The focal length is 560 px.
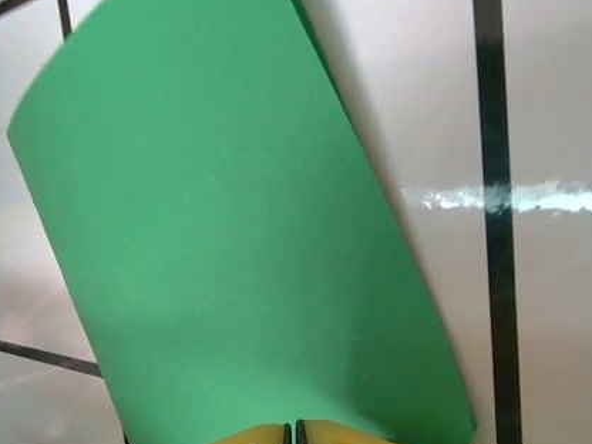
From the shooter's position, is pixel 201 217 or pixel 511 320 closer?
pixel 511 320

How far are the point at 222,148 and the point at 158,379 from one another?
0.201 ft

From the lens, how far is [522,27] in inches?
3.05

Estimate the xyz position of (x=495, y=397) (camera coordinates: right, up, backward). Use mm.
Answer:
(31, -27, -87)

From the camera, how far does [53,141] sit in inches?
5.57

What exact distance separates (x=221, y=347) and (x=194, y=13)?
0.067 metres

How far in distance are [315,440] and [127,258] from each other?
73mm

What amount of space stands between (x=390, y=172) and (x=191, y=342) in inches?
2.42

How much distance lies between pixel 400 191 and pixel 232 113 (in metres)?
0.035

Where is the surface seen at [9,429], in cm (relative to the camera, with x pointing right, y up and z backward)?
(-10.0, -7.2, -19.0)

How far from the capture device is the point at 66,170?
141 millimetres

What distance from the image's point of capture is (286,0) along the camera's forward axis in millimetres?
94

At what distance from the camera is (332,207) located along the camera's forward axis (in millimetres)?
96

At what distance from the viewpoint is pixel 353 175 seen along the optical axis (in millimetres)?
93

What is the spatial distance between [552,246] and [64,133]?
0.370 ft

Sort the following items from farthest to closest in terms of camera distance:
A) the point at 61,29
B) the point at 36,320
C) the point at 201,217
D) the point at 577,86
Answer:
the point at 36,320
the point at 61,29
the point at 201,217
the point at 577,86

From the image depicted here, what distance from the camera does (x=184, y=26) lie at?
10.8 centimetres

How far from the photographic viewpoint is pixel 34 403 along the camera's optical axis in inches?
6.92

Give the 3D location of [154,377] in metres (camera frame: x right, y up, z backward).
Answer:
(-0.035, -0.038, -0.135)

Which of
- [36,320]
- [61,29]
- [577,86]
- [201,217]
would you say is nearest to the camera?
[577,86]

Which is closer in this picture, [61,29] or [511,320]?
[511,320]

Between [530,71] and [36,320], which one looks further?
[36,320]

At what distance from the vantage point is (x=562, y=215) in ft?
0.255
